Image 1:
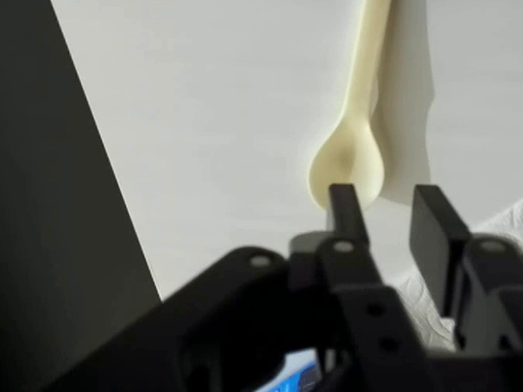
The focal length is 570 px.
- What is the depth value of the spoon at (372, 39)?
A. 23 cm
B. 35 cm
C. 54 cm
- A
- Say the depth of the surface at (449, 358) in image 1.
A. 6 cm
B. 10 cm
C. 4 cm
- B
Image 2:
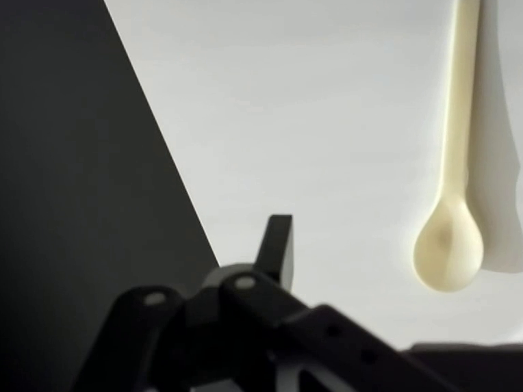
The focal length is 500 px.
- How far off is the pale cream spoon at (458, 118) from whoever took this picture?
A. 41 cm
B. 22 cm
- B
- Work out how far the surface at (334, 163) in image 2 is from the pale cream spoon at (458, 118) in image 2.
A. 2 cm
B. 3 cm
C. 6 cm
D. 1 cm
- C
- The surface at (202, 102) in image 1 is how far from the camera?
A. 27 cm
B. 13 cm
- A
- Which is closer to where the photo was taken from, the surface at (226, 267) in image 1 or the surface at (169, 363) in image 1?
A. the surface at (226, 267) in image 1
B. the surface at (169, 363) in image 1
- B
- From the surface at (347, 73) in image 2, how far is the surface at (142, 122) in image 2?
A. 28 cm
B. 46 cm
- A
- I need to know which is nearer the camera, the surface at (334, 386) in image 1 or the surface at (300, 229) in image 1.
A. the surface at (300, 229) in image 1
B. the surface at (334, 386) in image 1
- B
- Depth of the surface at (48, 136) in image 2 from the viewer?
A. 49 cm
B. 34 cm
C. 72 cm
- A
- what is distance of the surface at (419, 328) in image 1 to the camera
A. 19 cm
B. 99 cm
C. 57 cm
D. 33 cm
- D
